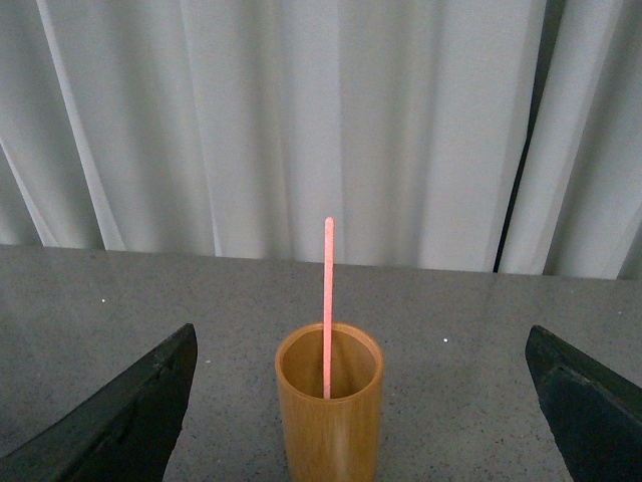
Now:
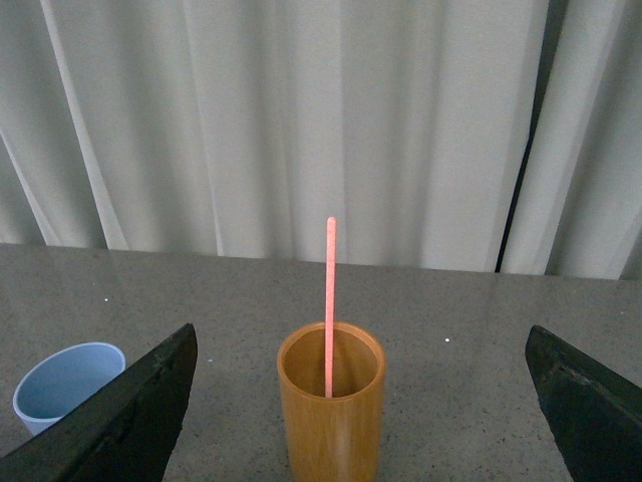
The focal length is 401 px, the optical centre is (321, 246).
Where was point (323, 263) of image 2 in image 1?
[321, 264]
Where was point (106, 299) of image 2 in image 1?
[104, 300]
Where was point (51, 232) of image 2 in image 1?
[48, 233]
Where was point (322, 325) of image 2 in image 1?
[320, 326]
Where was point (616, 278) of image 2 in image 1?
[614, 278]
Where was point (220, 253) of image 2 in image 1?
[218, 254]
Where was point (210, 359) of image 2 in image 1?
[208, 361]
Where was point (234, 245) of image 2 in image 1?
[232, 246]
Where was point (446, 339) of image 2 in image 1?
[445, 340]
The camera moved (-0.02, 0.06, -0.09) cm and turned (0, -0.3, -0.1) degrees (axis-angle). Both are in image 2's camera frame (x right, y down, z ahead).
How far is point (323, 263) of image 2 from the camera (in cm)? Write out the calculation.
Match in image 1: (321, 264)
Lens distortion: small
Corrected for the turn = (321, 264) rotated by (0, 0.3, 0.1) degrees = (323, 264)
Disparity in y = 264 - 263 = 1 px, too small to triangulate
Depth by eye ~ 65.1 cm
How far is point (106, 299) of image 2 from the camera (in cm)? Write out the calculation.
Match in image 1: (104, 300)
Lens distortion: small
Corrected for the turn = (104, 300) rotated by (0, 0.3, 0.1) degrees = (107, 299)
Disparity in x = 107 - 106 = 1 px, too small to triangulate
Depth by eye ~ 57.6 cm
